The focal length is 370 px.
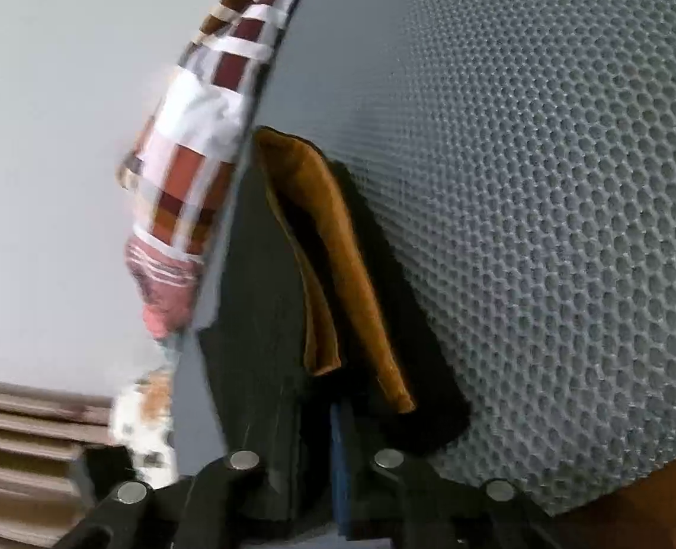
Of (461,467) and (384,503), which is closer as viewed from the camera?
(384,503)

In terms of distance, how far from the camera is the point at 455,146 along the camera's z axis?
0.474 feet

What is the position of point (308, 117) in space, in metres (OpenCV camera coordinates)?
(-0.023, -0.134, 0.291)

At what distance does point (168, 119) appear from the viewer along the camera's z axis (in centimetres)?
47.3

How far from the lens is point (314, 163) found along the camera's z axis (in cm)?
16.9

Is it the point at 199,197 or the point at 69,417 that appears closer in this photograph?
the point at 199,197

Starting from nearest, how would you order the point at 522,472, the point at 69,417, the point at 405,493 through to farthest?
the point at 405,493 < the point at 522,472 < the point at 69,417

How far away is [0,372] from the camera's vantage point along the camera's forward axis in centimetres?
87.0

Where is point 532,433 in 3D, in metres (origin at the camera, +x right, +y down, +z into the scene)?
(0.063, 0.049, 0.096)

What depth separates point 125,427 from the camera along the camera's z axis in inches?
37.48

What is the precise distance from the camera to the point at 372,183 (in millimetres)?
198

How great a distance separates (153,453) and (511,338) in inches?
41.49

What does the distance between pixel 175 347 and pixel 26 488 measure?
2.971ft

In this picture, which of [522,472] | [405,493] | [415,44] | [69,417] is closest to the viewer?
[405,493]

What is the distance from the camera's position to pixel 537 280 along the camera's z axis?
107mm

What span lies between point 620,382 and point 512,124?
96 millimetres

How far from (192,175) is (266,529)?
0.51 meters

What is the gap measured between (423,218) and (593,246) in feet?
0.27

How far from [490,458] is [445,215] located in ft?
0.31

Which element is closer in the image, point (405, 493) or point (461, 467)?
point (405, 493)

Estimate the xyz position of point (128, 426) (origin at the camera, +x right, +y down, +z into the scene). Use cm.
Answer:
(-65.8, 47.9, 94.8)

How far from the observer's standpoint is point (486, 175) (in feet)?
0.42

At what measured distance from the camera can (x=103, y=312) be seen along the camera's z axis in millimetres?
866
